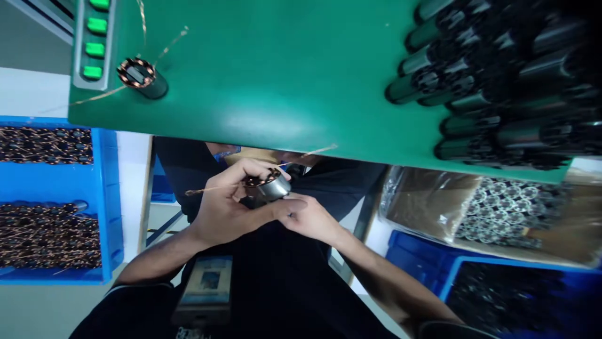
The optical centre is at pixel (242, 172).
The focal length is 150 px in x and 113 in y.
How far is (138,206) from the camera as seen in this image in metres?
0.471

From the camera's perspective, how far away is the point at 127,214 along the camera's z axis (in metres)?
0.479

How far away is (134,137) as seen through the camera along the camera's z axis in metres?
0.442

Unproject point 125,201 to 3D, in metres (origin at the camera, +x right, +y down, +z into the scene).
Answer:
(-0.373, 0.123, 0.477)

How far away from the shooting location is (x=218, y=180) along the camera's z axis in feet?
0.501

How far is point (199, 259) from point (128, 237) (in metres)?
0.369

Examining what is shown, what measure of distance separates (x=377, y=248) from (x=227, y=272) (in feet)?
1.885

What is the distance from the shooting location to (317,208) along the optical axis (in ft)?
0.909

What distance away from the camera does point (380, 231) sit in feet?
1.669

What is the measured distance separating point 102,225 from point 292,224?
48.3 cm

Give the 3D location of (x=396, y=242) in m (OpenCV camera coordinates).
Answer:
(0.515, 0.310, 0.498)

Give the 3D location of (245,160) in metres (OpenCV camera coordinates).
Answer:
(0.004, -0.015, 0.153)

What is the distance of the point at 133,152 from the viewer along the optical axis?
45.1 cm

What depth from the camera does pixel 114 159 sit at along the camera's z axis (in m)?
0.423

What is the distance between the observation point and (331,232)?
10.04 inches
